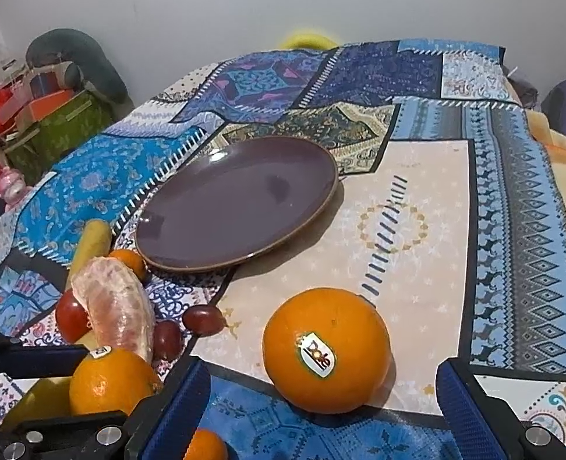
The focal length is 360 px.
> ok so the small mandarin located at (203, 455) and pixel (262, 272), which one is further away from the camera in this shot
pixel (262, 272)
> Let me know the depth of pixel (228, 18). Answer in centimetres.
about 127.4 centimetres
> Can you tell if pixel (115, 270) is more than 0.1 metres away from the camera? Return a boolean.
true
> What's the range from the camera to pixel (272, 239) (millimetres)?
about 263 millimetres
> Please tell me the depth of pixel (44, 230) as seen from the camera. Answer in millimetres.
about 402 millimetres
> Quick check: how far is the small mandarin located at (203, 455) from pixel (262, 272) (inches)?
about 5.5 inches
